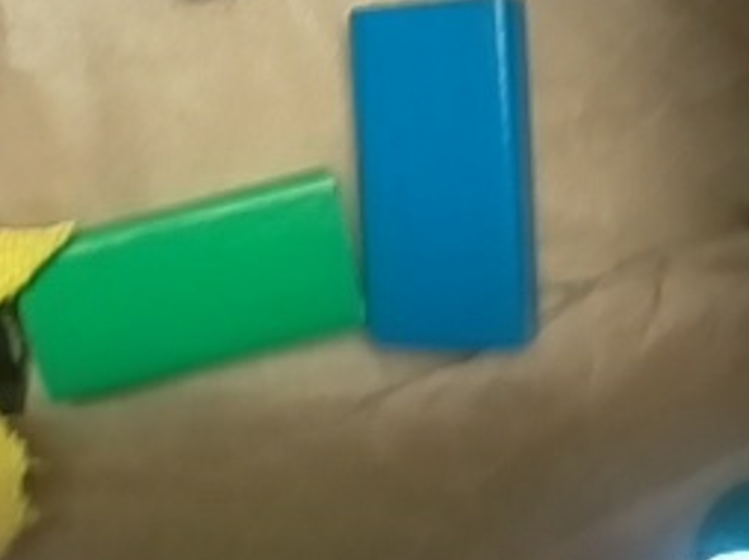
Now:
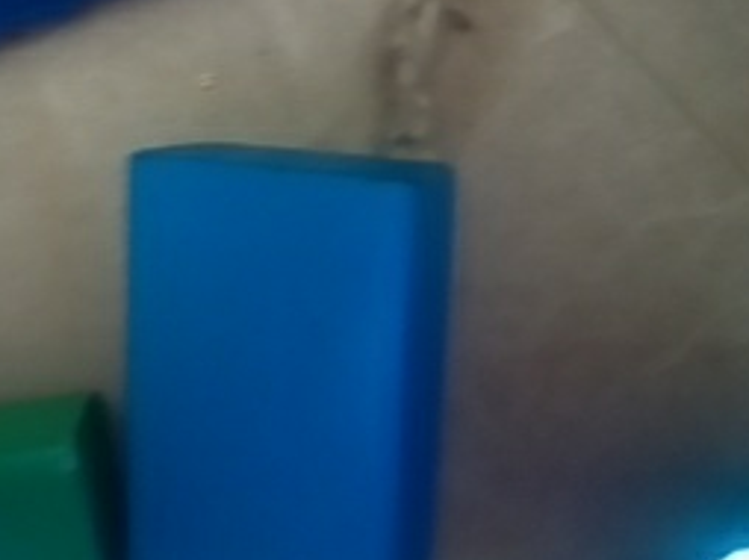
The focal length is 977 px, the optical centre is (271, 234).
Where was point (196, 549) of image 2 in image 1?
[408, 227]
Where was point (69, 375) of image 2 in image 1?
[310, 159]
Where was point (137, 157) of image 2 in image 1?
[353, 13]
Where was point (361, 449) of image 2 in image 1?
[497, 144]
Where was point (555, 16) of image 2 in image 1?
out of view
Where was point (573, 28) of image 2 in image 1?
out of view
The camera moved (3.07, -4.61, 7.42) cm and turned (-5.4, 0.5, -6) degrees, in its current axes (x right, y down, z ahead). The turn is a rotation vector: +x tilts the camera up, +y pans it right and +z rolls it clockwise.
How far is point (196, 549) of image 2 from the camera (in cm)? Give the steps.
Match in image 1: (408, 227)
Lens distortion: small
Corrected for the turn = (408, 227) rotated by (5.4, -0.5, 6) degrees = (405, 149)
Disparity in y = 149 - 549 = -400 px
Pixels from centre = 149 - 234 = -85 px
Depth = (focal length × move down - pixels from centre × move ahead) / disparity = (977 × (-4.61) - (-85) × 7.42) / (-400) = (-4503.97 - (-630.7)) / (-400) = -3873.27 / (-400) = 9.7 cm
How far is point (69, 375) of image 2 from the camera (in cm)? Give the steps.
Match in image 1: (310, 159)
Lens distortion: small
Corrected for the turn = (310, 159) rotated by (5.4, -0.5, 6) degrees = (314, 70)
Disparity in y = 70 - 375 = -305 px
Pixels from centre = 70 - 234 = -164 px
Depth = (focal length × move down - pixels from centre × move ahead) / disparity = (977 × (-4.61) - (-164) × 7.42) / (-305) = (-4503.97 - (-1216.88)) / (-305) = -3287.09 / (-305) = 10.8 cm
